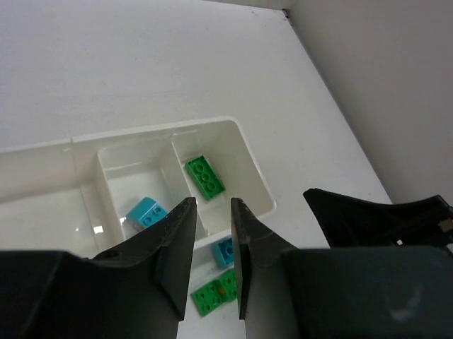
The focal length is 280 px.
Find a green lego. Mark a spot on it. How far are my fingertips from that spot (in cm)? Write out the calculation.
Where the fingertips would meet: pixel (217, 203), depth ≈ 14.9 cm
Green lego: pixel (208, 183), depth ≈ 40.6 cm
Ahead = object depth − fingertip depth = 40.6 − 14.9 = 25.7 cm
Right of the fingertips ≈ -2.3 cm
Down from the fingertips ≈ -0.2 cm
Total distance = √(ahead² + right² + down²) = √(25.7² + (-2.3)² + (-0.2)²) = 25.8 cm
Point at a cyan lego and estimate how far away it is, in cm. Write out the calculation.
Pixel: (146, 212)
Edge pixels: (137, 223), (157, 203)
Size in the image = √((157 − 137)² + (223 − 203)²) = 28 px
True size ≈ 3.2 cm
Depth = focal length × true size / size in the image = 280 × 3.2 / 28 = 32.0 cm
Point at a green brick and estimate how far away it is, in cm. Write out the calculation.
Pixel: (207, 296)
Edge pixels: (195, 305), (219, 293)
Size in the image = √((219 − 195)² + (305 − 293)²) = 27 px
True size ≈ 3.3 cm
Depth = focal length × true size / size in the image = 280 × 3.3 / 27 = 34.2 cm
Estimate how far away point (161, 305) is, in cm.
6.8
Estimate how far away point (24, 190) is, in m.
0.309
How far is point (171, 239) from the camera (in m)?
0.087
